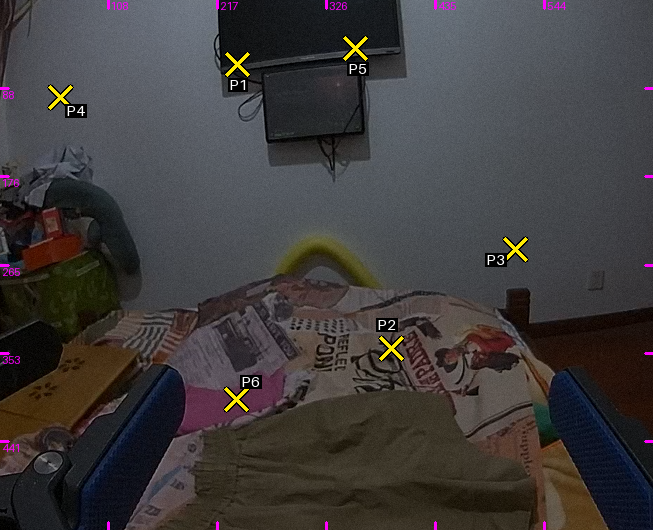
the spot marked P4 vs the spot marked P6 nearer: The spot marked P6.
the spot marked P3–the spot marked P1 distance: 1.4 meters.
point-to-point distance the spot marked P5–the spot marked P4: 1.5 meters.
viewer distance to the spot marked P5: 1.5 meters.
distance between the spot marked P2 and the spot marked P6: 0.3 meters.
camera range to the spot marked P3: 1.7 meters.
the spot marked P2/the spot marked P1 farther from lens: The spot marked P1.
